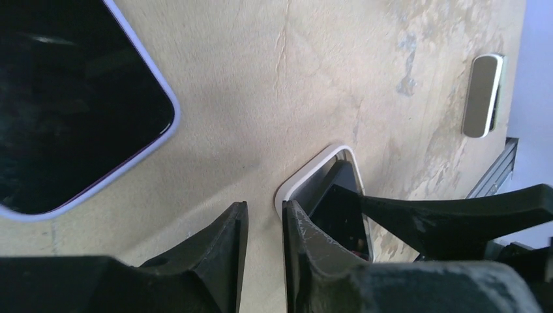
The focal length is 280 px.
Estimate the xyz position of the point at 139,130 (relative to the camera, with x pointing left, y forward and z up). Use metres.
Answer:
(0.060, 0.118, 0.012)

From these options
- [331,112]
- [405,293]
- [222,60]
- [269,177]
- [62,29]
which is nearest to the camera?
[405,293]

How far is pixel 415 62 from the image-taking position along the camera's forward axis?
0.874 feet

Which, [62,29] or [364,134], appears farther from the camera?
[364,134]

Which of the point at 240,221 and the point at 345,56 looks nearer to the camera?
the point at 240,221

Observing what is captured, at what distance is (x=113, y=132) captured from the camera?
112 millimetres

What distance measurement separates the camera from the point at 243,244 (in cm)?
12.5

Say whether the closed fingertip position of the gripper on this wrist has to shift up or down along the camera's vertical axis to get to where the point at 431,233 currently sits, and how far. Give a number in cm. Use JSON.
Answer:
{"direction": "down", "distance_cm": 2.9}

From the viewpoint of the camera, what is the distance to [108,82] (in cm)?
10.7

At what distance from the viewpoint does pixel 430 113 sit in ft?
1.019

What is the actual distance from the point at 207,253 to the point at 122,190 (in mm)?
73

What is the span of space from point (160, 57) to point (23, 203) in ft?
0.255

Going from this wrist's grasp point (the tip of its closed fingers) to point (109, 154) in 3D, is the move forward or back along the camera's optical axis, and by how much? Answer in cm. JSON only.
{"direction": "back", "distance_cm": 3.5}

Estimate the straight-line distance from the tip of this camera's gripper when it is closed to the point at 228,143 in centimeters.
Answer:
4.2

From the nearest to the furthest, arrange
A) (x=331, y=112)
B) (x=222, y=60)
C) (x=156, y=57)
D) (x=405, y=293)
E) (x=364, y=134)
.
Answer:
(x=405, y=293)
(x=156, y=57)
(x=222, y=60)
(x=331, y=112)
(x=364, y=134)

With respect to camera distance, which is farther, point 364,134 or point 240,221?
point 364,134

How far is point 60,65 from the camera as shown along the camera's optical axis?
9.7 cm

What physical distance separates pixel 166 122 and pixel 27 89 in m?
0.047

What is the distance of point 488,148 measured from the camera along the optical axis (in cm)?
47.8

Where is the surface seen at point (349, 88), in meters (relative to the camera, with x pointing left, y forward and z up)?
(-0.052, 0.214, 0.054)

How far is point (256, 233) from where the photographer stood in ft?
0.617

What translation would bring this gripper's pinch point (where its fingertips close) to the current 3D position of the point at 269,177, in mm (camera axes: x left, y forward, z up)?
(0, 36, 13)

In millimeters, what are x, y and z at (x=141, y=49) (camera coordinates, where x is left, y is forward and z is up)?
(55, 111, 44)

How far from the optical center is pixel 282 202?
18.7cm

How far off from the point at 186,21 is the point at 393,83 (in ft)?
0.621

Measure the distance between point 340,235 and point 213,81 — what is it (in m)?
0.155

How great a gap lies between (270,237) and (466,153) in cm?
36.3
